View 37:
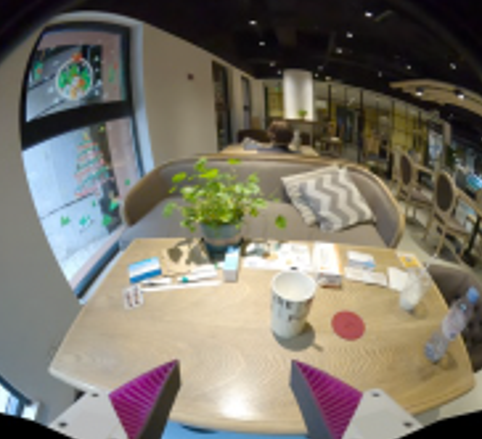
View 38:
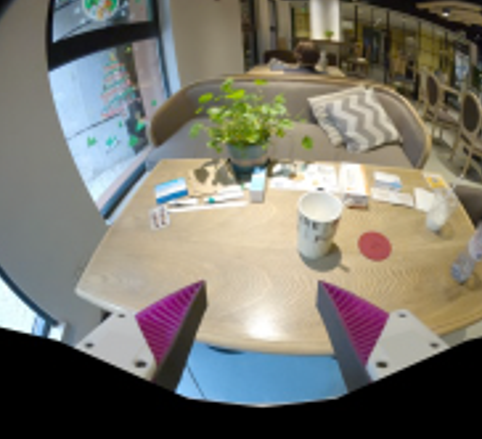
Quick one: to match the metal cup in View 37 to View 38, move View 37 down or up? Up
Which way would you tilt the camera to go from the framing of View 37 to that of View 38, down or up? Down
